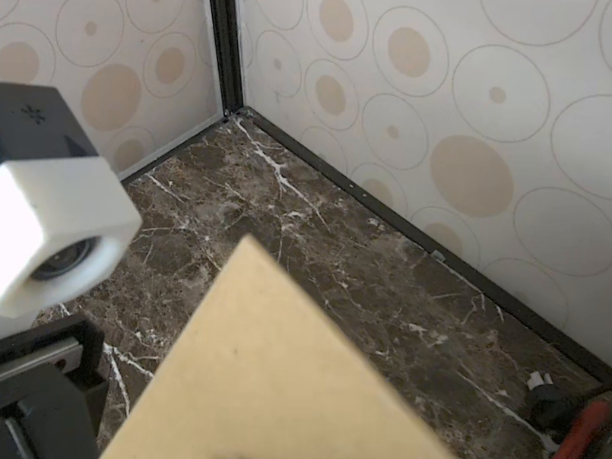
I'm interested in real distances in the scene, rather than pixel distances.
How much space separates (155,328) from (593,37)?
0.525 m

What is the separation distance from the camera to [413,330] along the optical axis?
2.099ft

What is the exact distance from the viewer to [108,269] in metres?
0.125

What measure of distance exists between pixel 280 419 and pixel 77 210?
0.060m

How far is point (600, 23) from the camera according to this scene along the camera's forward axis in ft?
1.548

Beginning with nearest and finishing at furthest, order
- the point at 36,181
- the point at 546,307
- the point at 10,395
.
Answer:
1. the point at 36,181
2. the point at 10,395
3. the point at 546,307

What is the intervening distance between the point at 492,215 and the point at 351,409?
625mm

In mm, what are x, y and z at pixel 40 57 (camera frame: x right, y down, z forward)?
(-359, -217, 629)

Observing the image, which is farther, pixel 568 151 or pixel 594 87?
pixel 568 151

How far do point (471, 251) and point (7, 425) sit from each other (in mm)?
659

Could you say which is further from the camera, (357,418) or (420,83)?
(420,83)

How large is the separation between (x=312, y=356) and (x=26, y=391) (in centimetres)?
10.7

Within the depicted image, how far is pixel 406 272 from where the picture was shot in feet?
2.265

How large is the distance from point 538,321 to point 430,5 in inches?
14.34

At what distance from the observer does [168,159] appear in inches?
34.05

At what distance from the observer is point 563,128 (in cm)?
54.7

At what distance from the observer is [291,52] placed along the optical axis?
30.26 inches

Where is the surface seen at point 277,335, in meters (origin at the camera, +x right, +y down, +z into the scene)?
(-0.005, 0.016, 0.084)

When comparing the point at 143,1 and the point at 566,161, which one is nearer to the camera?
the point at 566,161

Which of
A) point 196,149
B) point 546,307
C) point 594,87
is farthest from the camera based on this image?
point 196,149

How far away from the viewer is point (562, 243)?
0.618 metres

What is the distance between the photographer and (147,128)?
2.719 feet

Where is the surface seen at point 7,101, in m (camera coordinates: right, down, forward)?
(-0.070, -0.028, 0.108)
